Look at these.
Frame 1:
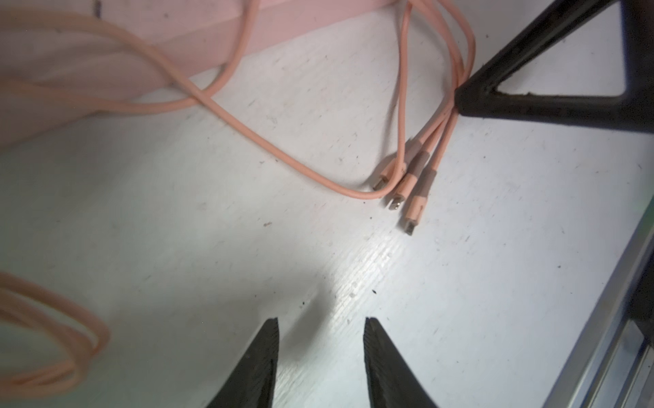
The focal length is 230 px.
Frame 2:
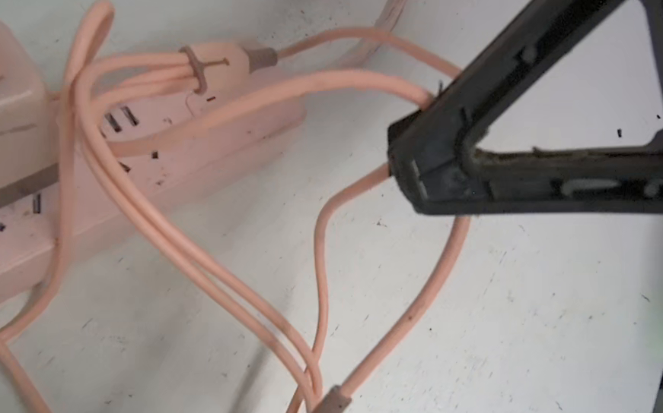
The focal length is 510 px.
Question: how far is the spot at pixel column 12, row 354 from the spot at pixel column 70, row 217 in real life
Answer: 50 millimeters

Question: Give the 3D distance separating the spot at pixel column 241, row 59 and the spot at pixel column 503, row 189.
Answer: 115 millimeters

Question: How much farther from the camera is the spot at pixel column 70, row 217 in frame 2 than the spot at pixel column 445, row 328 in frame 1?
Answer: 42 millimeters

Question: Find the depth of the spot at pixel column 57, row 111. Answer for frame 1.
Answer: 86 millimeters

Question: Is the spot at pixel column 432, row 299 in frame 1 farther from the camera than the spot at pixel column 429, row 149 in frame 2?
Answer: Yep

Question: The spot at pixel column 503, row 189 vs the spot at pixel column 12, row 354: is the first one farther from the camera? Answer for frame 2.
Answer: Nope

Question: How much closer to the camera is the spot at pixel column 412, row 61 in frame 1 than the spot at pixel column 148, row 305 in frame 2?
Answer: 62 millimeters

